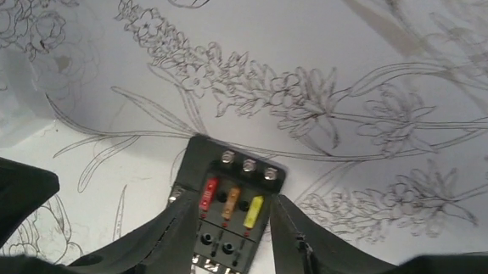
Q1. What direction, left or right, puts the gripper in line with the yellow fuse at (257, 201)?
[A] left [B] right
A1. [B]

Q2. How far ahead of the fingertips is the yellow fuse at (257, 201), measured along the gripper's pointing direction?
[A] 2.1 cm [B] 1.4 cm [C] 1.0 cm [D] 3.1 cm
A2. [D]

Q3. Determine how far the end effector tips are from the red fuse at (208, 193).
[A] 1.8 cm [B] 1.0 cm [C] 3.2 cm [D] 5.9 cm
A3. [D]

